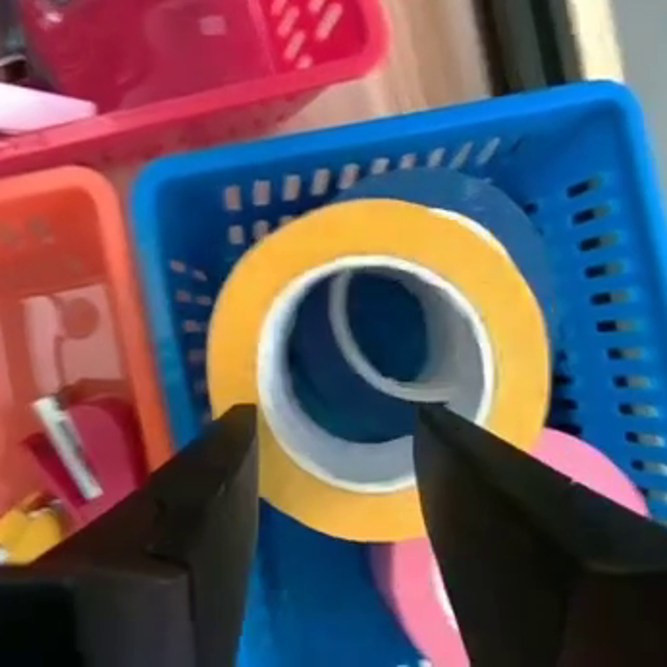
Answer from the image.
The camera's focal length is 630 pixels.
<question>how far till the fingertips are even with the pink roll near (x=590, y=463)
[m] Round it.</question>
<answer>0.02 m more.</answer>
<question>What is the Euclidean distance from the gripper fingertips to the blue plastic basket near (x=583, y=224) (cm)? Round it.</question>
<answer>About 8 cm straight-line.</answer>
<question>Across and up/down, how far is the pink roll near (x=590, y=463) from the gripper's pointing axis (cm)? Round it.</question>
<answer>You'd move 6 cm to the right and 2 cm down.</answer>
